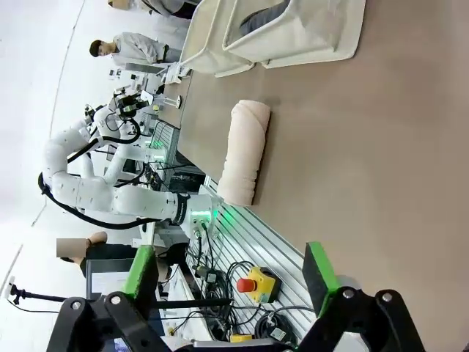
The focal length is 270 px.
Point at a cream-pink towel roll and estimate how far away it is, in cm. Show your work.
Position in the image: (250, 115)
Opposite edges: (233, 204), (253, 101)
Span in pixels = √((253 - 233)² + (204 - 101)²) = 105 px
Real span ≈ 21.0 cm
Depth = focal length · real span / span in pixels = 270 · 21.0 / 105 = 54.0 cm
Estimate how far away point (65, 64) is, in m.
3.544
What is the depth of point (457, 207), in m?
0.204
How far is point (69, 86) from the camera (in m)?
3.696
